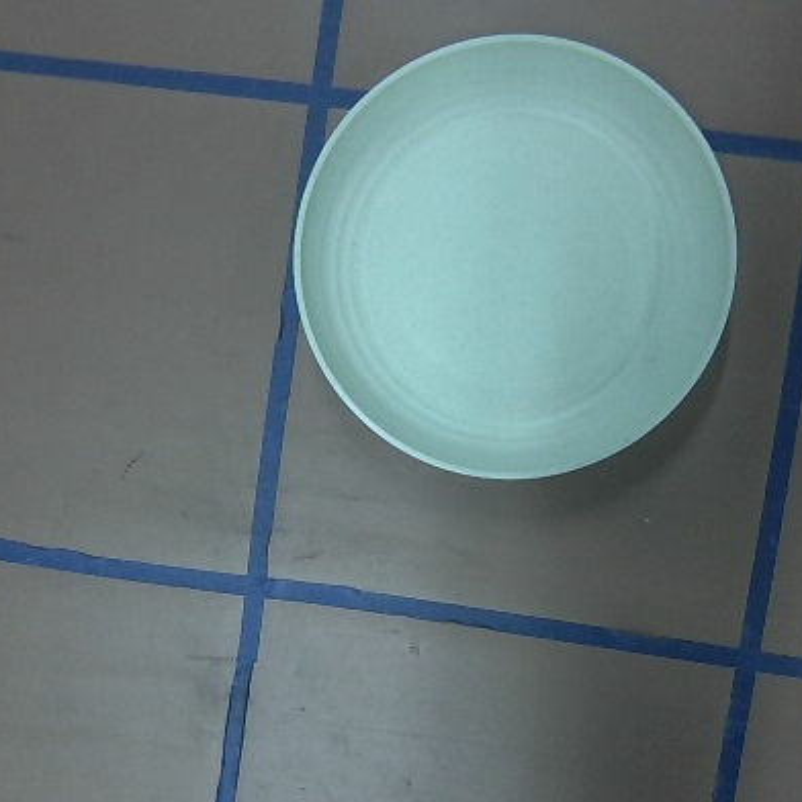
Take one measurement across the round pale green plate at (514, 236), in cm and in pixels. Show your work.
Actual size ≈ 20.1 cm
Opposite edges: (295, 256), (735, 256)
Size in pixels = 735 − 295 = 440 px
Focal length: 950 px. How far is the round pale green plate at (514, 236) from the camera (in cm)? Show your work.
Distance = focal length × actual size ÷ size in pixels = 950 × 20.1 ÷ 440 = 43.4 cm
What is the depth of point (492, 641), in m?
0.465
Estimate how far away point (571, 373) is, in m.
0.453
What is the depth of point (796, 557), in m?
0.451
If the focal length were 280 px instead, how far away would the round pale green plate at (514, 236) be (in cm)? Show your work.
Distance = focal length × actual size ÷ size in pixels = 280 × 20.1 ÷ 440 = 12.8 cm
